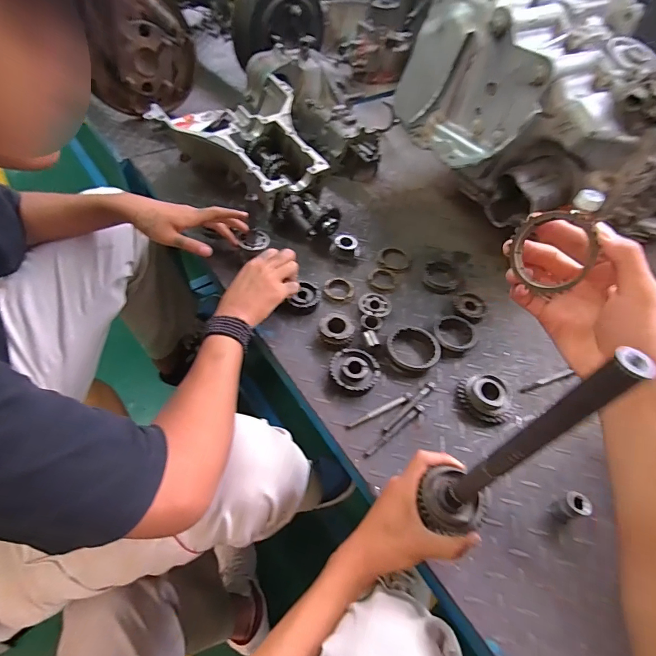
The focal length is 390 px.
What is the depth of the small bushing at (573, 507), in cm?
45.3
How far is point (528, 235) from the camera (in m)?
0.30
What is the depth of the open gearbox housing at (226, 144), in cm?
77.9
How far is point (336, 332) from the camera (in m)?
0.58
